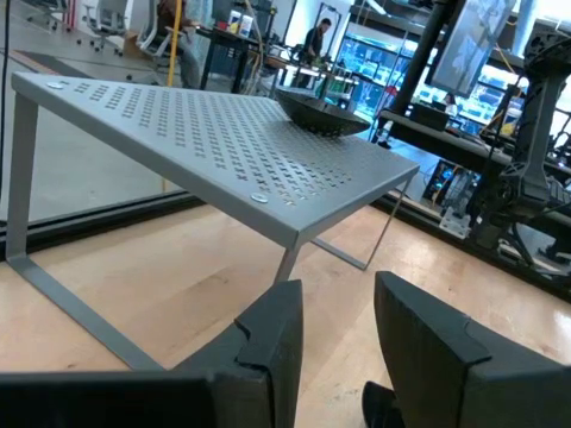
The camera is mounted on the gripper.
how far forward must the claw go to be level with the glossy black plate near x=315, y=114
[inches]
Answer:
Approximately 12.0 in.
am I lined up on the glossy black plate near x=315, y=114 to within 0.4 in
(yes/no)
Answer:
No.
